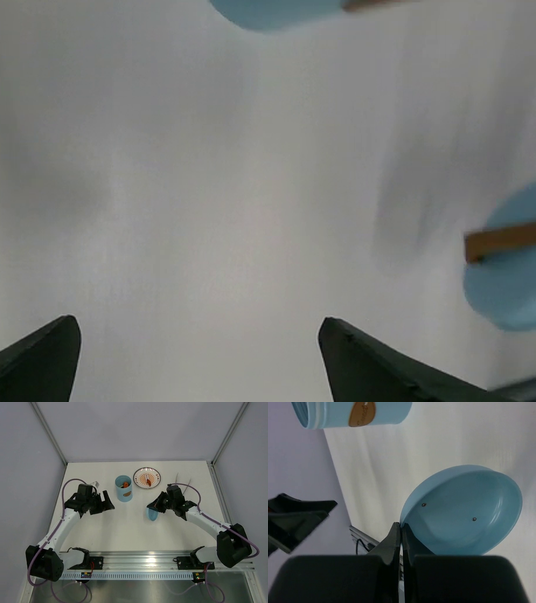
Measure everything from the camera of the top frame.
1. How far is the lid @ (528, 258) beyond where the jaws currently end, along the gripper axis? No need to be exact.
The lid @ (528, 258) is 96 mm ahead.
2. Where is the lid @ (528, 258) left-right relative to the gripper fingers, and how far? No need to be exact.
My estimate is 190 mm to the right.
